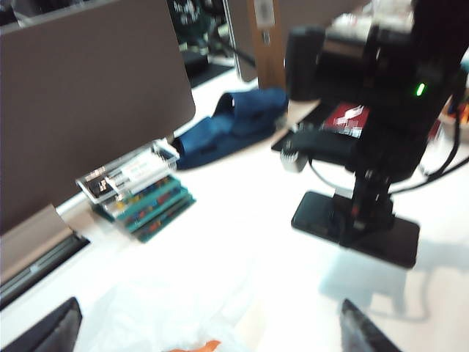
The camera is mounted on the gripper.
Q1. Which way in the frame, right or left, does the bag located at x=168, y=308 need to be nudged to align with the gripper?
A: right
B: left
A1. A

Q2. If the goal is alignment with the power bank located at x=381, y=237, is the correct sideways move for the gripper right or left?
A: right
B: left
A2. A

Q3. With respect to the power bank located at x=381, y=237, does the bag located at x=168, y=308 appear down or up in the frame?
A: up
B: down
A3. B

